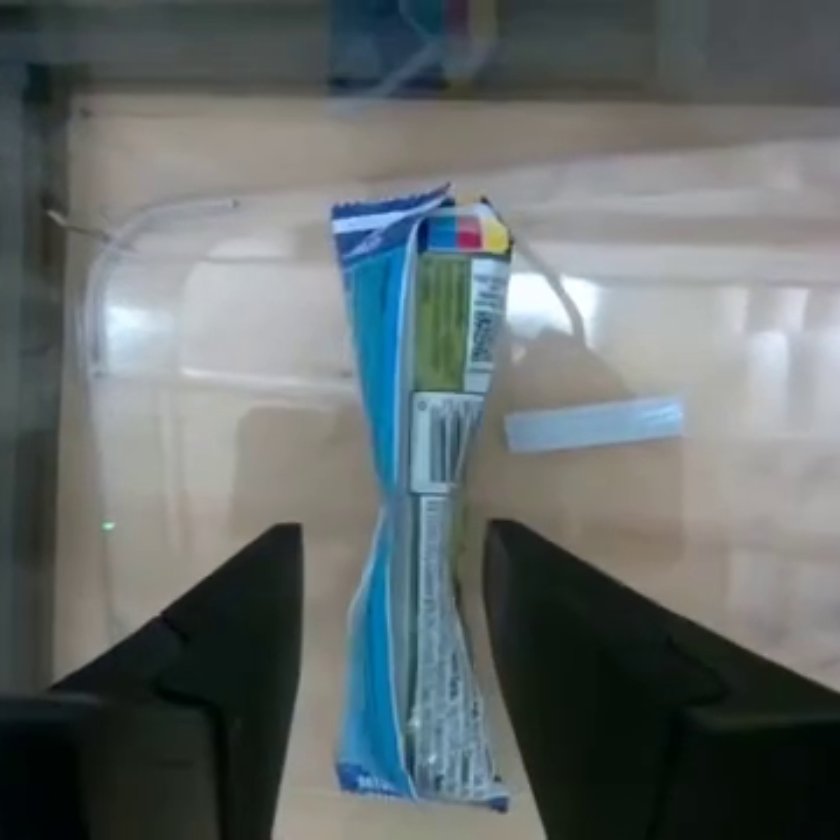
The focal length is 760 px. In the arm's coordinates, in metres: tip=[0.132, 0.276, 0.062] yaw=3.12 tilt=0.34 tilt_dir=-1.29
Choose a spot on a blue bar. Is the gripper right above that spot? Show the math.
Blue bar: pixel (421, 505)
Where the gripper would land: (403, 524)
Offset right in the image ≈ 0.003 m
Offset up in the image ≈ 0.003 m
Image right, in the arm's axes = (cos(yaw), sin(yaw)) = (cos(3.12), sin(3.12)) = (-1.000, 0.022)
Image up, in the arm's axes = (-sin(yaw), cos(yaw)) = (-0.022, -1.000)
Move = offset right * image right + offset up * image up = 0.003 * (-1.000, 0.022) + 0.003 * (-0.022, -1.000) = (-0.003, -0.003) m
Target = tip + move = (0.132, 0.276) + (-0.003, -0.003) = (0.129, 0.273) m
Distance to move = sqrt((-0.003)^2 + (-0.003)^2) = 0.004 m
Lined up (within 0.02 m)? 0.004 < 0.02, so yes
